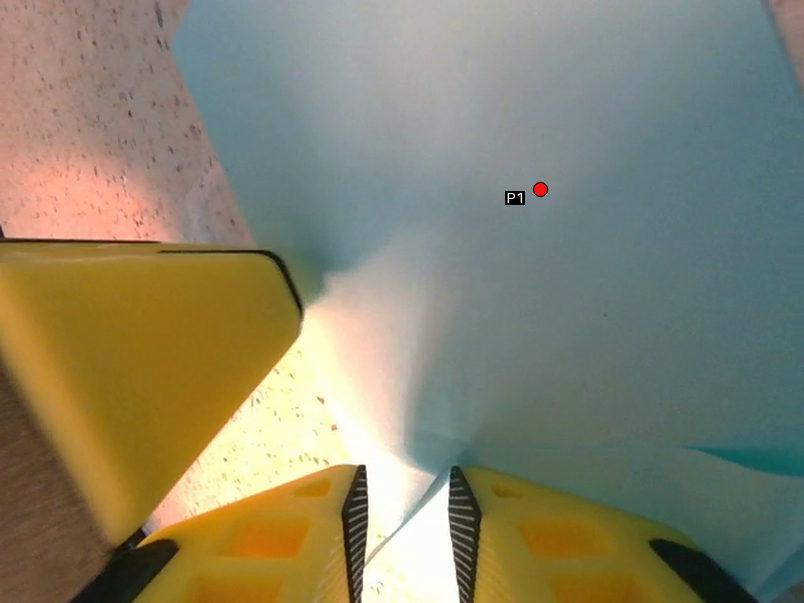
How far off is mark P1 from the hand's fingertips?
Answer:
I estimate 2.4 in.
